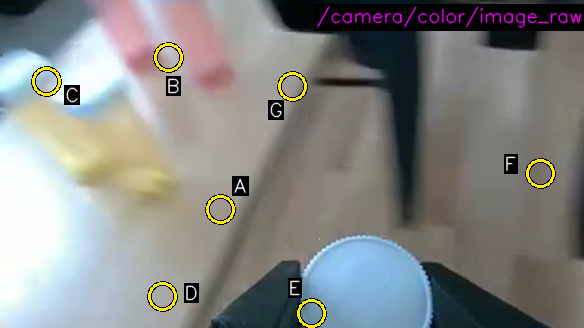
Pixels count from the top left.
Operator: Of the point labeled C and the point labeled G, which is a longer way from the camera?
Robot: The point labeled G
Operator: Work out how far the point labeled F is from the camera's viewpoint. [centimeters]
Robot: 36.3 cm
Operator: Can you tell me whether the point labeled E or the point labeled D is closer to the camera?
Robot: The point labeled E
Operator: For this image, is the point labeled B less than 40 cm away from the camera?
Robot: Yes
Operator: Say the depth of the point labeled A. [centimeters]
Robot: 21.9 cm
